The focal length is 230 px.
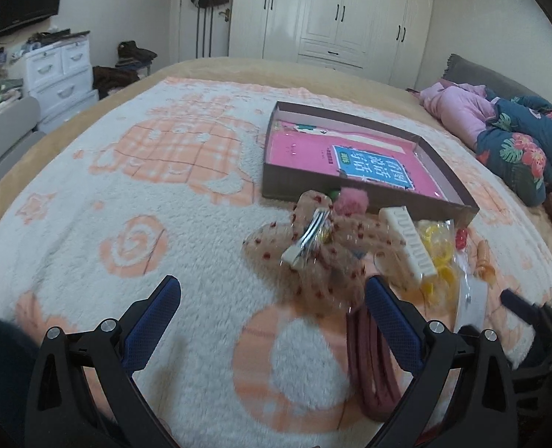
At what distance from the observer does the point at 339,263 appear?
13.4 cm

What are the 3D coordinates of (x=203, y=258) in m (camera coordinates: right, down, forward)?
(-0.054, 0.026, 0.165)

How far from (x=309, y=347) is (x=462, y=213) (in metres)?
0.261

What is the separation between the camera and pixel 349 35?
1819 mm

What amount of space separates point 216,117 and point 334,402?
1.369 ft

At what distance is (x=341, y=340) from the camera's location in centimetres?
13.5

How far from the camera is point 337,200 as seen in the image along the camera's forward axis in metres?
0.203

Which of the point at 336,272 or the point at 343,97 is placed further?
the point at 343,97

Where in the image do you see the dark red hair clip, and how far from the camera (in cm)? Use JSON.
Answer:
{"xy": [371, 361], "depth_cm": 12.1}

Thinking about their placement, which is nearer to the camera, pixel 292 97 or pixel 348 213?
pixel 348 213

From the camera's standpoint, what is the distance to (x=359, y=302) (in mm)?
137

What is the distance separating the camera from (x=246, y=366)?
0.118 meters

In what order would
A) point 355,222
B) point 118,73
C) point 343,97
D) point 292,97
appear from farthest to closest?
point 118,73 → point 343,97 → point 292,97 → point 355,222

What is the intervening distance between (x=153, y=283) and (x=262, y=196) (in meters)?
0.134

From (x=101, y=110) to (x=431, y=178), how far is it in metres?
0.739

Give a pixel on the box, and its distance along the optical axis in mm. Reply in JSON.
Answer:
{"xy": [290, 188], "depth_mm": 221}

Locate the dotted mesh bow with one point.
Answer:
[319, 254]

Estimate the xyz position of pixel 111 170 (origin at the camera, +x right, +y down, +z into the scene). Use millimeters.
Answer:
(-209, -67, 227)

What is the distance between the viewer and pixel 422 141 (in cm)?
36.5

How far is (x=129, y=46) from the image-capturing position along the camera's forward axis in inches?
52.06
